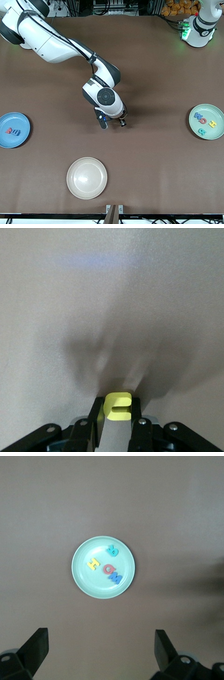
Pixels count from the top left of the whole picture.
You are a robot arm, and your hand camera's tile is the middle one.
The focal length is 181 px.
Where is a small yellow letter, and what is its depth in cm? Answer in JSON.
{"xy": [118, 407], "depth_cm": 15.3}
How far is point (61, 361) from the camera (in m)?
0.146
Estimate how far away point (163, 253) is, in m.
0.122
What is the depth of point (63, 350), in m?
0.143
